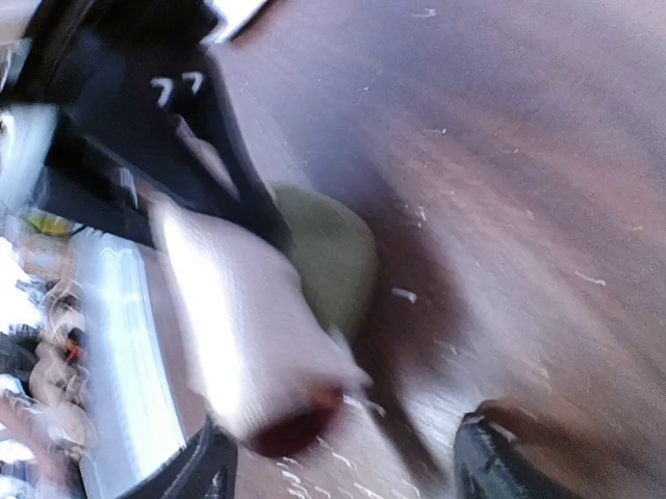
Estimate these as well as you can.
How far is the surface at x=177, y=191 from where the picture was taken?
I'd estimate 9.4 centimetres.
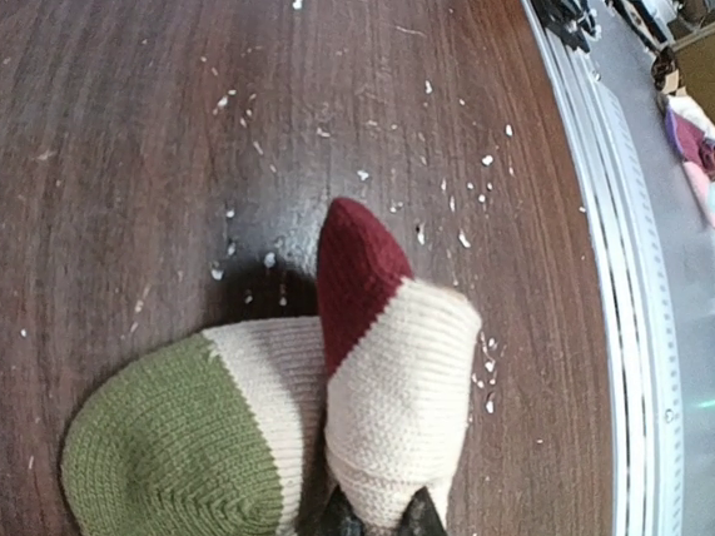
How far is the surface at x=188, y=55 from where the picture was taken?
I'd estimate 11.1 centimetres.
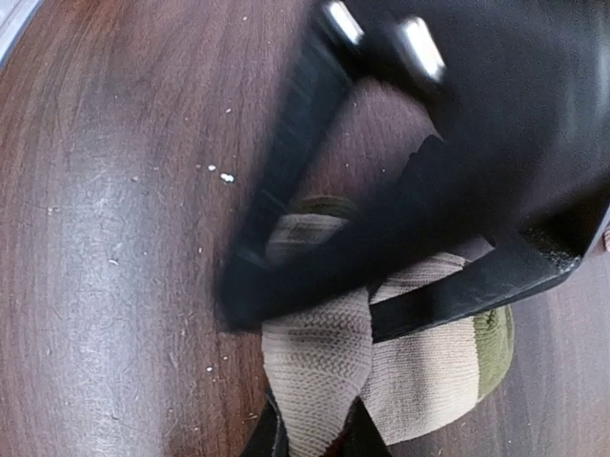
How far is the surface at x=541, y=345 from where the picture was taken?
I'd estimate 14.0 centimetres.
